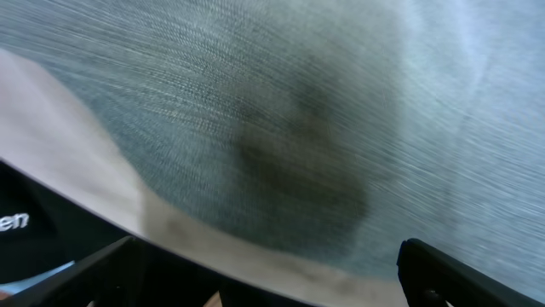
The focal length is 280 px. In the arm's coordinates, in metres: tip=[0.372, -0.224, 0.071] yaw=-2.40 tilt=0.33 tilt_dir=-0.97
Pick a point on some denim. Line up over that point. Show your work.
Denim: at (343, 99)
Where the gripper would land: (266, 221)
Offset right in the image: about 0.034 m
Offset up in the image: about 0.056 m
Image right, in the arm's axes = (cos(yaw), sin(yaw)) = (cos(-2.40), sin(-2.40)) = (-0.737, -0.675)
Image up, in the arm's axes = (-sin(yaw), cos(yaw)) = (0.675, -0.737)
Move = offset right * image right + offset up * image up = 0.034 * (-0.737, -0.675) + 0.056 * (0.675, -0.737) = (0.013, -0.064) m
Target = tip + move = (0.372, -0.224) + (0.013, -0.064) = (0.385, -0.288) m
Length of the move = sqrt(0.013^2 + (-0.064)^2) = 0.065 m
Already lined up (within 0.02 m)? 0.065 >= 0.02, so no
